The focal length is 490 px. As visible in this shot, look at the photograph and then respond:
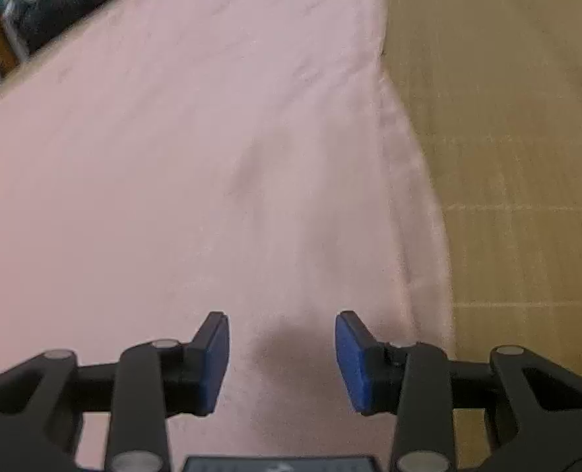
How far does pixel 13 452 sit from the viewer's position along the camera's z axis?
0.185 ft

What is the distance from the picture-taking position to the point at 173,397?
0.318 feet

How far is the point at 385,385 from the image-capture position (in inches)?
3.88

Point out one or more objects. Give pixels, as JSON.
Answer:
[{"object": "cloth", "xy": [154, 194]}]

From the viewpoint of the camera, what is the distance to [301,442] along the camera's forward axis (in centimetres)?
14.4
